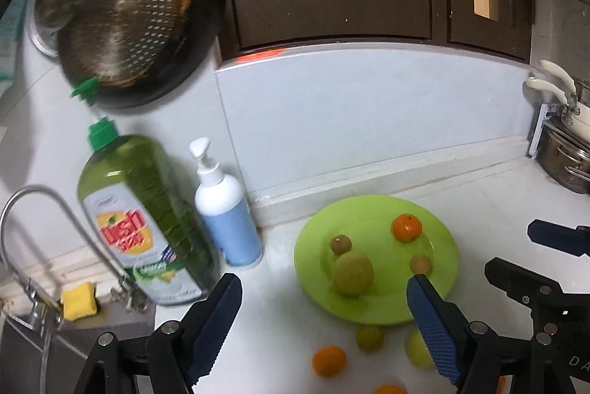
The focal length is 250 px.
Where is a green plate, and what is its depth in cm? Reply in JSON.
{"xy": [364, 219], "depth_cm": 38.3}
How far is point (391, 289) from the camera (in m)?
0.289
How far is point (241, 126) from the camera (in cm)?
30.2
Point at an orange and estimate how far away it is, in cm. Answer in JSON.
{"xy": [407, 228], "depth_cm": 32.7}
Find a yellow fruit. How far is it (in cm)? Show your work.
Pixel: (353, 272)
Edges: (353, 252), (353, 296)
Size in the image = 296 - 252 = 44 px
Actual size ≈ 5.0 cm
Depth = focal length * actual size / size in the image = 250 * 5.0 / 44 = 28.4 cm
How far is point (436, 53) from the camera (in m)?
0.310
